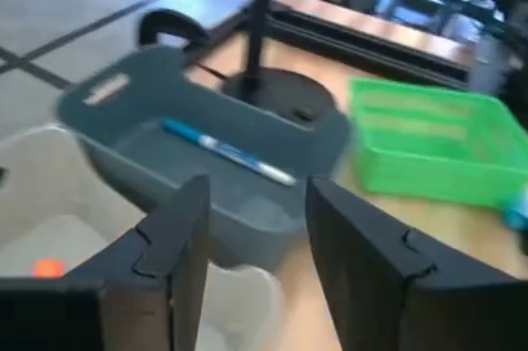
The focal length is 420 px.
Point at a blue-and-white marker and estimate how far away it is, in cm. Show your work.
Pixel: (227, 149)
Edge pixels: (164, 122), (295, 183)
Size in the image = √((295 − 164)² + (183 − 122)²) = 145 px
Real size ≈ 13.7 cm
Depth = focal length × real size / size in the image = 420 × 13.7 / 145 = 39.7 cm
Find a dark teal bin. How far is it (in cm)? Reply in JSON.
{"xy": [196, 147], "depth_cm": 39.4}
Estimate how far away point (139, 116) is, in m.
0.40
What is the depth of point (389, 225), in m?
0.08
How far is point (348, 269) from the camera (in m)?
0.08
